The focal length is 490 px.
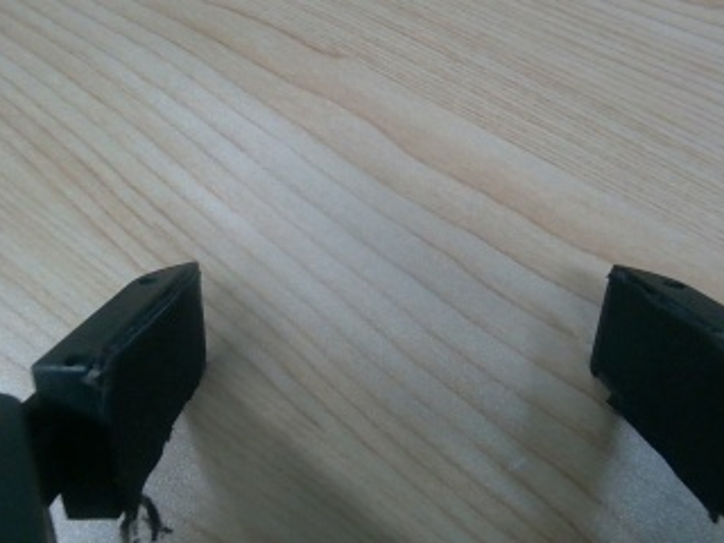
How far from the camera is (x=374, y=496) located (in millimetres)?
77

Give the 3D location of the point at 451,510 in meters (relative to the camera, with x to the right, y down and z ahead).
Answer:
(0.014, 0.037, 0.076)

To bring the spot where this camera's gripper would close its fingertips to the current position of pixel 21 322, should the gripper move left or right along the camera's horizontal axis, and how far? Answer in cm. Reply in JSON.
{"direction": "left", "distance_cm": 7.0}

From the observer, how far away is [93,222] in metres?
0.105

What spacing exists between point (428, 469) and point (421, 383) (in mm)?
15

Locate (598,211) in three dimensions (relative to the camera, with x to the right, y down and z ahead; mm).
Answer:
(55, -14, 115)

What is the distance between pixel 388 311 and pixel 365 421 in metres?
0.023

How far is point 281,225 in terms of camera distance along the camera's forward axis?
0.108 m

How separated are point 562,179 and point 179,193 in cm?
9.1

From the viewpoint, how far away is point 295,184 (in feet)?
0.378

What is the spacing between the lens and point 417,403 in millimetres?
86

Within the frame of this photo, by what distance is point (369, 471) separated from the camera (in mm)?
79

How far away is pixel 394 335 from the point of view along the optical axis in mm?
94

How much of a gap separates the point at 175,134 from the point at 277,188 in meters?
0.031

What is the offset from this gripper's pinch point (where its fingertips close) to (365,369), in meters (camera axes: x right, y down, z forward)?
(-0.005, 0.011, -0.023)

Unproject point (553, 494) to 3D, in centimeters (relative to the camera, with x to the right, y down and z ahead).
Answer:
(3.0, 3.5, 7.8)

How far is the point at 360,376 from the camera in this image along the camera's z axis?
8.9cm

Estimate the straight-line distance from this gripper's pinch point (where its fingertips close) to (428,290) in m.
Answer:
0.014

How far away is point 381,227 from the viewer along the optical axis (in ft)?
0.360
